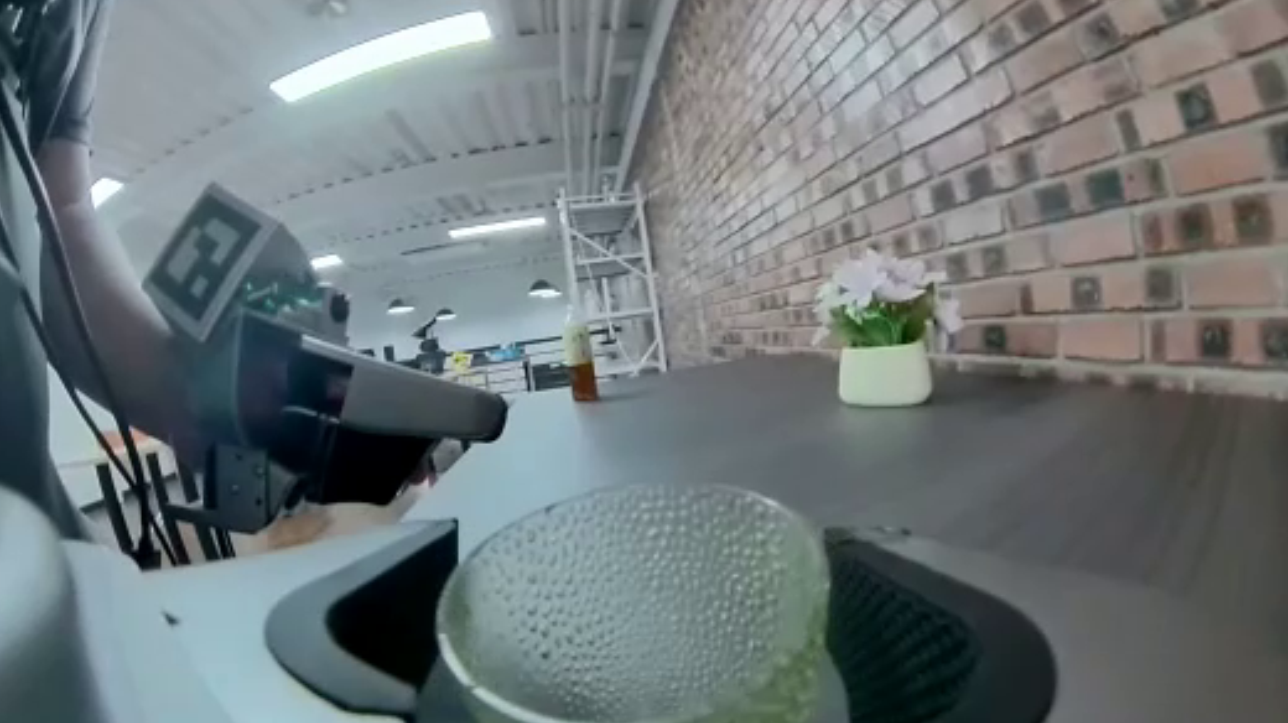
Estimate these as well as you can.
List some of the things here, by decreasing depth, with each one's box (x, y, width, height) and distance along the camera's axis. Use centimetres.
- white metal scaffold: [557, 183, 109, 193]; 311.4 cm
- amber liquid bottle: [562, 307, 37, 94]; 81.8 cm
- white potted flower plant: [815, 250, 146, 156]; 41.9 cm

